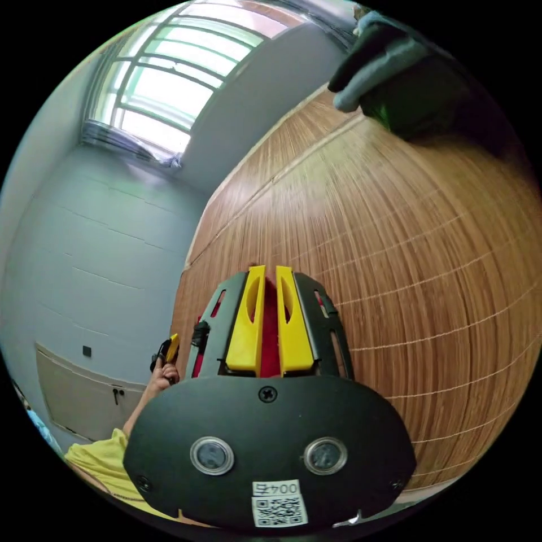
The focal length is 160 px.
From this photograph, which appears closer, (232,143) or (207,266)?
(207,266)

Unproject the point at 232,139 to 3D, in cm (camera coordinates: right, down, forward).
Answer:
(-53.4, -183.7, 161.5)

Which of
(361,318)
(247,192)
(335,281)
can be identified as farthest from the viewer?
(247,192)

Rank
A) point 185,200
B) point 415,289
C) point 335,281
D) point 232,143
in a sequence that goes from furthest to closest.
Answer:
1. point 185,200
2. point 232,143
3. point 335,281
4. point 415,289

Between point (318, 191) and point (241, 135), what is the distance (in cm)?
209.5

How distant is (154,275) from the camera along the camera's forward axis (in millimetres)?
1578

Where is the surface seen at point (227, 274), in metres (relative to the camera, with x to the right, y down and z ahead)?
(-0.181, -0.013, 0.616)

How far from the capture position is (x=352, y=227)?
273 mm

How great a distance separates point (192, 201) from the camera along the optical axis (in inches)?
86.55

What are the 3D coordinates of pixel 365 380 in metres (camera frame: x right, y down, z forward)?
(0.135, 0.150, 0.179)

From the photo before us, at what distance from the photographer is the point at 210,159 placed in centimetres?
187.3

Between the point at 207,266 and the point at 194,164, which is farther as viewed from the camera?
the point at 194,164

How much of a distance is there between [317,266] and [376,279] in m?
0.122

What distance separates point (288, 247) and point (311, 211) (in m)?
0.106

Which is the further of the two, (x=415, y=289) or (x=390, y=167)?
(x=390, y=167)

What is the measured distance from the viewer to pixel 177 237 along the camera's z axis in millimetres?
1925

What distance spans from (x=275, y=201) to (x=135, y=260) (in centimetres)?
186.2

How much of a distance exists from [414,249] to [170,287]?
6.938 ft

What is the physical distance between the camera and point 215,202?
1.338 metres

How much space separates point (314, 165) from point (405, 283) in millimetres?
425

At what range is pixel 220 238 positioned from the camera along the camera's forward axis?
2.717 ft

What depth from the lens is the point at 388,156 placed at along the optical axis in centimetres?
23.1

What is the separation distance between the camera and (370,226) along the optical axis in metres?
0.246
